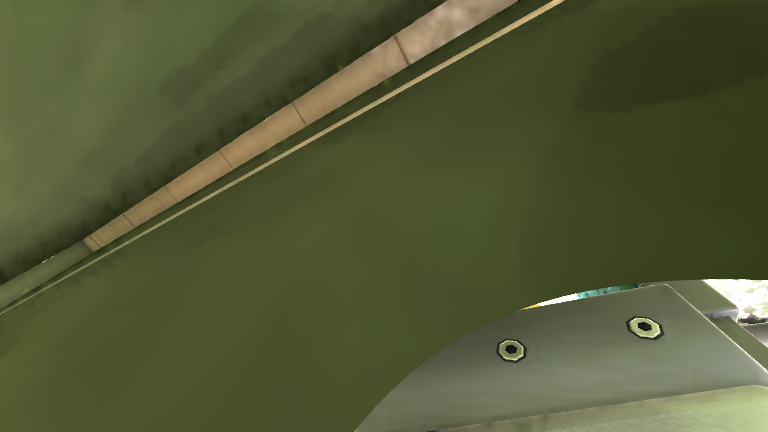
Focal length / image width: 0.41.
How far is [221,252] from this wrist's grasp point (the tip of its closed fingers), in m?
0.09

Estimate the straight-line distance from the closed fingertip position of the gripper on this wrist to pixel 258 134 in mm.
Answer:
1341

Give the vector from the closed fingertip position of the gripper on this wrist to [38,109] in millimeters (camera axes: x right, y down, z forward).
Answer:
(-217, -70, 53)

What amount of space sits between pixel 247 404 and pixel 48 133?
339mm

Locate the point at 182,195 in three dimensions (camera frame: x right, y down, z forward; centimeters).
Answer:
(-100.0, -10.2, 165.4)

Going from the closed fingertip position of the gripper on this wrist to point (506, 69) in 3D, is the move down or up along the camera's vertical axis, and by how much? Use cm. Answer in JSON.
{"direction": "up", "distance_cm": 4.1}

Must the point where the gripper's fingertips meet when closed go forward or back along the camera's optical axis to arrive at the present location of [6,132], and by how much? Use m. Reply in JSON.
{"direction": "forward", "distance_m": 0.058}

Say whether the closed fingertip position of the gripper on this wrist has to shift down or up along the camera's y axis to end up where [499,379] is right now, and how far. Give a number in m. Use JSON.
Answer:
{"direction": "down", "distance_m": 0.021}

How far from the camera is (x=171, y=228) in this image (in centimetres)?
22.3

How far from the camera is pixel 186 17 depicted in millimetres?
202

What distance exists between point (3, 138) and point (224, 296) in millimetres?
289

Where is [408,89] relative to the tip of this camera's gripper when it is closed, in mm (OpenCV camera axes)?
(11, -79, 45)

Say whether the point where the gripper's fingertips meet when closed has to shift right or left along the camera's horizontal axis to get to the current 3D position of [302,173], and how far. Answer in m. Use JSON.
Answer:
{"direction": "left", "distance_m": 0.032}

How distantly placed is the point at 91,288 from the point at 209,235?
9.7 cm

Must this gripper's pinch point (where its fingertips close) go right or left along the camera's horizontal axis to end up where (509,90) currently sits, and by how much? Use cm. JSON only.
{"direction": "right", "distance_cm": 2.0}

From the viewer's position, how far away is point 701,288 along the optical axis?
69 millimetres

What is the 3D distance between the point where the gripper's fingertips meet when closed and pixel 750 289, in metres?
0.25

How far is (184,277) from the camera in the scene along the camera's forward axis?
69 mm

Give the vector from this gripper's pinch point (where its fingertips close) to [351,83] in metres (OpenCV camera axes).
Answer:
(-0.115, -0.456, 0.985)

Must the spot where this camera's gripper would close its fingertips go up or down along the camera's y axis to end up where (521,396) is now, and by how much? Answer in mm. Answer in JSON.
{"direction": "down", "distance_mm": 22}
